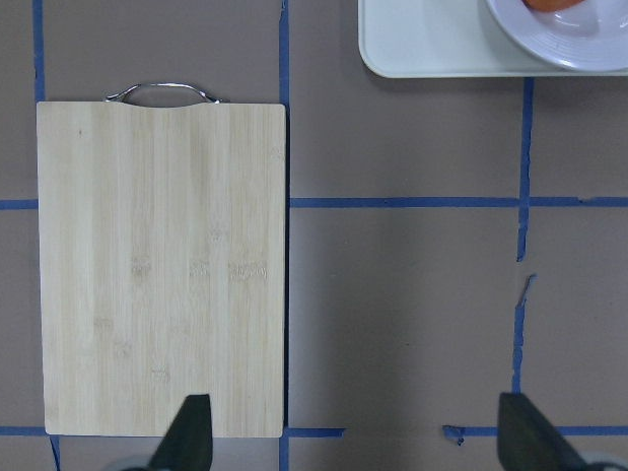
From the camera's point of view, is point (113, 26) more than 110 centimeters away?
no
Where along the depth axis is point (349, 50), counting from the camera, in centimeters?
45.4 centimeters
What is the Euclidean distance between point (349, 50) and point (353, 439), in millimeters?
391 millimeters
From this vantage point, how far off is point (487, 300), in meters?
0.472 meters
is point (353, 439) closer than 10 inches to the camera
no
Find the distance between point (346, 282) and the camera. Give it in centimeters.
47.2 centimeters
